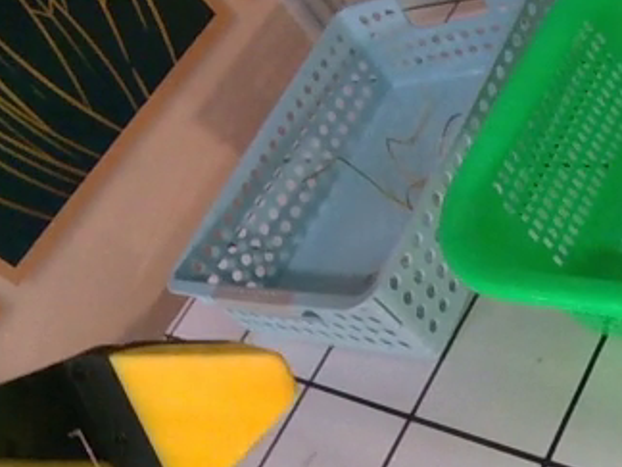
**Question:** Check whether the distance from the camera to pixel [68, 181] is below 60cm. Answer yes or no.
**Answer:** No.

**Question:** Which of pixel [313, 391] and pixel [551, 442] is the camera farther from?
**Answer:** Pixel [313, 391].

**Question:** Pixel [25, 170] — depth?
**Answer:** 69.5cm.

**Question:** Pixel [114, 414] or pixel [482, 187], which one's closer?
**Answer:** Pixel [114, 414].

